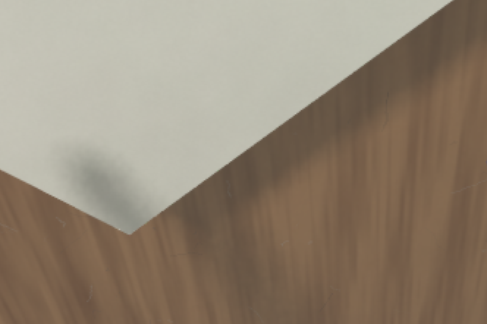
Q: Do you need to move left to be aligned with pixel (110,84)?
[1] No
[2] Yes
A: 2
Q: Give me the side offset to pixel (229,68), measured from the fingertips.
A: right by 1.2cm
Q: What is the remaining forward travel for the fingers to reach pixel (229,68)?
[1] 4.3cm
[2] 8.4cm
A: 1
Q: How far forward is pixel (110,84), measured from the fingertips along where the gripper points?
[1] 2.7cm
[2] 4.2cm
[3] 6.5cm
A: 2
